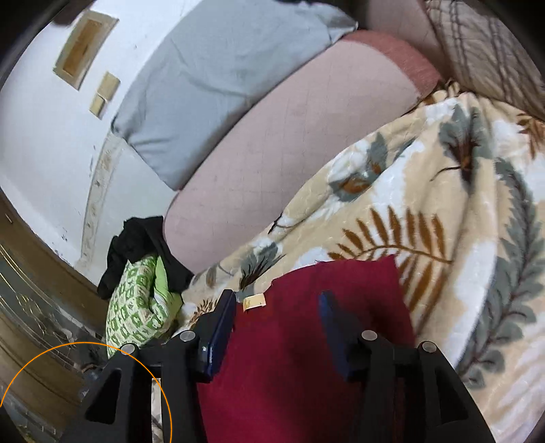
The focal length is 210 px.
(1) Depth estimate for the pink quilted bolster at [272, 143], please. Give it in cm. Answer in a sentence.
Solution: Its depth is about 32.8 centimeters.
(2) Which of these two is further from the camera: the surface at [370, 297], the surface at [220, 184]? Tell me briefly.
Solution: Farther: the surface at [220, 184]
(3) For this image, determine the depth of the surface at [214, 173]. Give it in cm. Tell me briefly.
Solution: Somewhere near 39.3 centimeters.
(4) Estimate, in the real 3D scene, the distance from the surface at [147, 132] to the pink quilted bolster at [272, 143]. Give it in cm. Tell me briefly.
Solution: Roughly 36.7 centimeters.
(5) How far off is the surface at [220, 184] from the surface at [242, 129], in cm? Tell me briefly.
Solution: roughly 12.0 centimeters
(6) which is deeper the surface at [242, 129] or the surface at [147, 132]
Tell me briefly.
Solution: Farther: the surface at [147, 132]
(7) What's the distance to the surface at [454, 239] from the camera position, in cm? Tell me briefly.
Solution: Roughly 13.4 centimeters.
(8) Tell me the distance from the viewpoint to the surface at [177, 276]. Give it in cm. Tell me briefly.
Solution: Looks like 47.6 centimeters.
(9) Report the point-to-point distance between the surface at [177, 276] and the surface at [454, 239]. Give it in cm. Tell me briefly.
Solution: Roughly 52.8 centimeters in a straight line.
